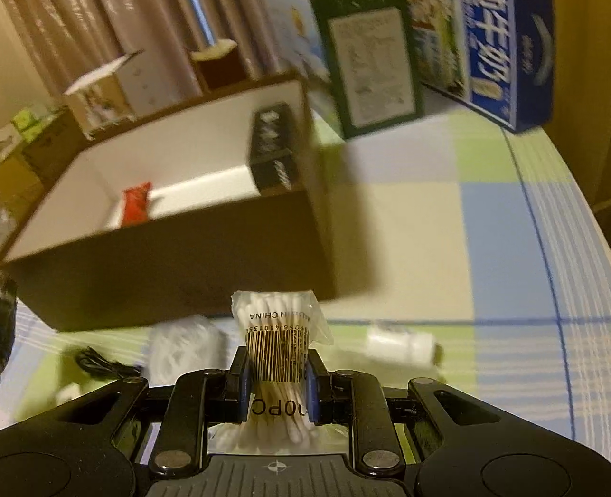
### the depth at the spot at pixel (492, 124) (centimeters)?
It's 43 cm away.

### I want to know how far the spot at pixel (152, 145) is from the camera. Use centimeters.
Maybe 44 cm.

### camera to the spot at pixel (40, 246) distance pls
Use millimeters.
Roughly 342 mm.

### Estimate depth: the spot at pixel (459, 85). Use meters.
I'd estimate 0.46 m.

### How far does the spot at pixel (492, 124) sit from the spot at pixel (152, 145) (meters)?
0.47 m

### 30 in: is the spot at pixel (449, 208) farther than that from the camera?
Nope.

